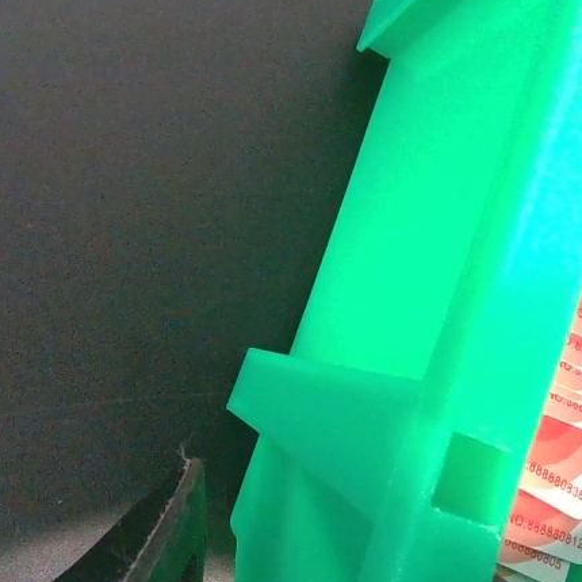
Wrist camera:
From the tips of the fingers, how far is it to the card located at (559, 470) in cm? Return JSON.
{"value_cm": 7.5}

